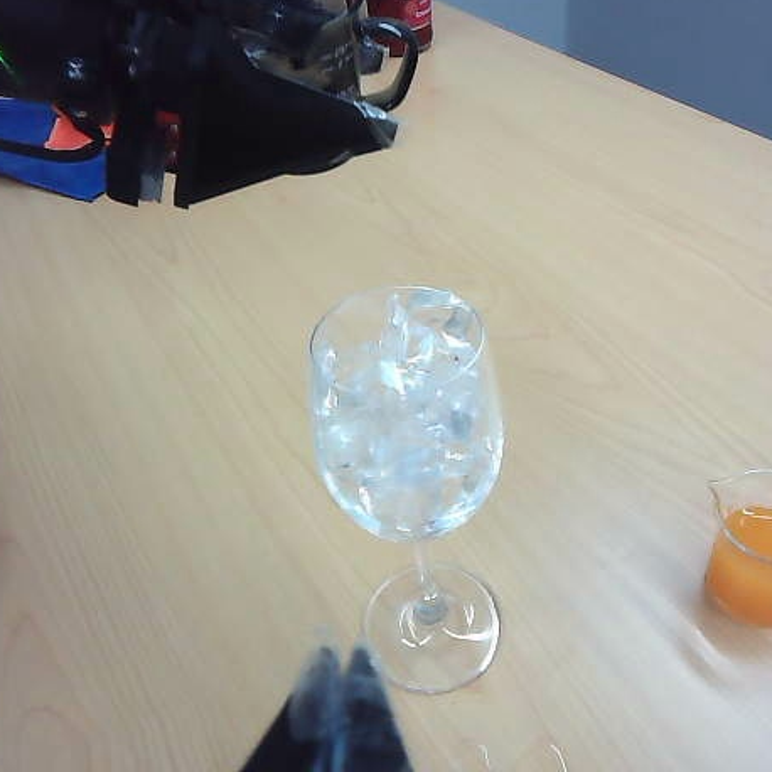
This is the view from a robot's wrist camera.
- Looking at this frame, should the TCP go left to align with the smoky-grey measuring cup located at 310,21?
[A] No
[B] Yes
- B
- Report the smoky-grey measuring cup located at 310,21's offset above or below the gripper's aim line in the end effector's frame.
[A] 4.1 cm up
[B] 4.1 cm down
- A
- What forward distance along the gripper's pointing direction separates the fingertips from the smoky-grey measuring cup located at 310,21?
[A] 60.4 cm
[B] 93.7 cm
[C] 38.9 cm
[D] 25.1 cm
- D
